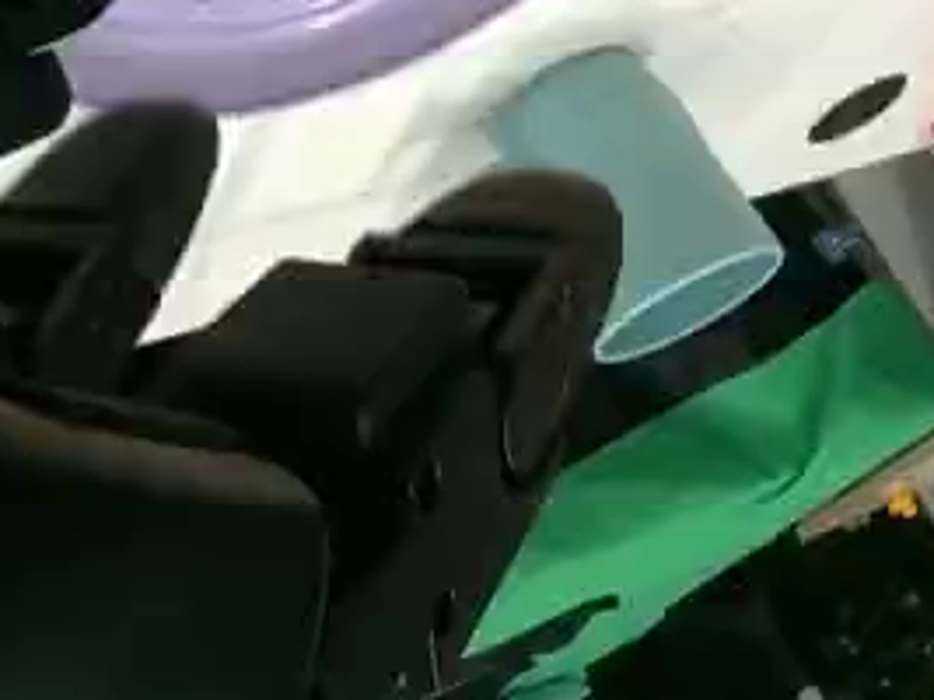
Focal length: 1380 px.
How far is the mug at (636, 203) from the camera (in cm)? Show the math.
Actual size ≈ 10.8 cm
Endpoints: (561, 64), (702, 326)
Size in the image = √((702 - 561)² + (326 - 64)²) = 298 px
Distance = focal length · actual size / size in the image = 1380 · 10.8 / 298 = 50.0 cm
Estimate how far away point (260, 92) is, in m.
0.37
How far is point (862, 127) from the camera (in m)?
0.74
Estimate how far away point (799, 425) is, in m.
1.10
